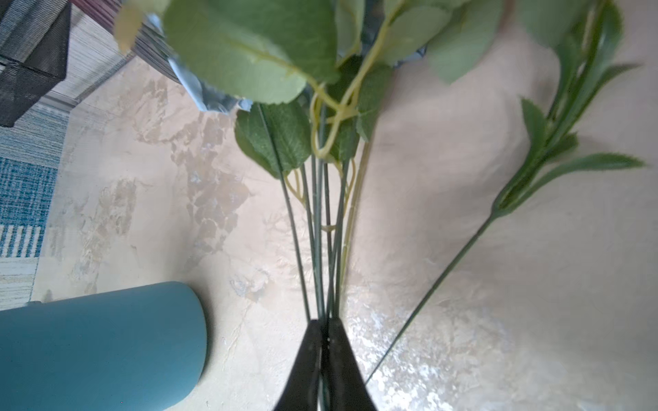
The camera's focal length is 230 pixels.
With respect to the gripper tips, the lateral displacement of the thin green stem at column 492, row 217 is 9 cm to the right.
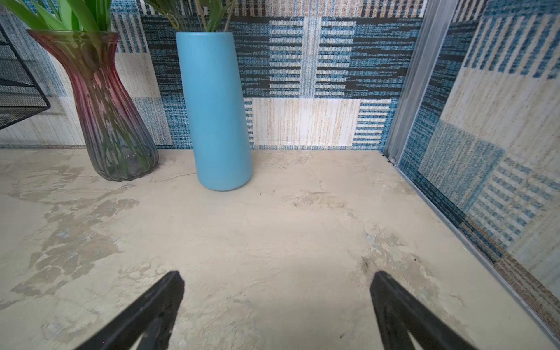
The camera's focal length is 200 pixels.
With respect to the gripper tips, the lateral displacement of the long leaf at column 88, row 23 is 26 cm to the left.
